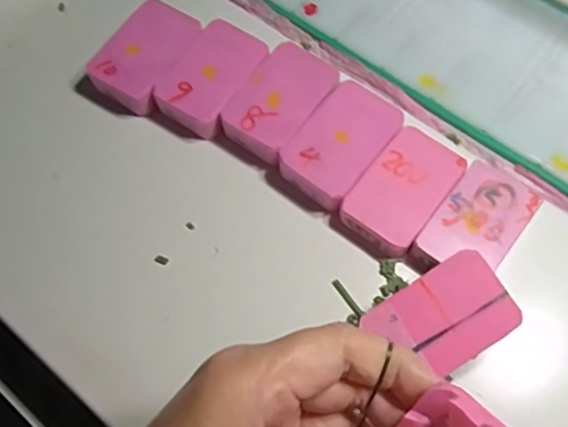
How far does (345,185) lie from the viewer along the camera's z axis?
31.4 centimetres

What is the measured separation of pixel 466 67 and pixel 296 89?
11.2cm

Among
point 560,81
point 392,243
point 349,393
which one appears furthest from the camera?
point 560,81

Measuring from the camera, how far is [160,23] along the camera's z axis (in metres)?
0.353

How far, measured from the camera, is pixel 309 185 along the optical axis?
1.043 feet

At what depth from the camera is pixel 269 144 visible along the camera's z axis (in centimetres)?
32.1

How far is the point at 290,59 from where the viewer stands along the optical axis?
346 millimetres

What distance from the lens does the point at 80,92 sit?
1.213 ft

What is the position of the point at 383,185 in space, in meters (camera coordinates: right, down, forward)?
(0.057, -0.016, 0.314)

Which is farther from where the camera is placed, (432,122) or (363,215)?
(432,122)

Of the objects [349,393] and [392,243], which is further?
[392,243]

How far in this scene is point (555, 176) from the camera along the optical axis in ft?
1.067

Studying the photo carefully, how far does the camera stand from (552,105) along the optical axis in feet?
1.115

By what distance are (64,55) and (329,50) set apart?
182 mm

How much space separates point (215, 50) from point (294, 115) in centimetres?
7.0

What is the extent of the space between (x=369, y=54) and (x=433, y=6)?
0.057 meters

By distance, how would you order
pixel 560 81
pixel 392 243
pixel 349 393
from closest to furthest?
1. pixel 349 393
2. pixel 392 243
3. pixel 560 81

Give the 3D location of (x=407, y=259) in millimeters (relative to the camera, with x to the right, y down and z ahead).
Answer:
(72, 27, 320)

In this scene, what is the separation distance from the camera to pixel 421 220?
0.306 m

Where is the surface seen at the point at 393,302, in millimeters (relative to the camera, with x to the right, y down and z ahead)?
(55, 45, 277)

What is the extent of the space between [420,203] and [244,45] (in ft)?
0.491

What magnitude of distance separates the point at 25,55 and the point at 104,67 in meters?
0.082

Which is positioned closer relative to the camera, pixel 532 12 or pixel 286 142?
pixel 286 142
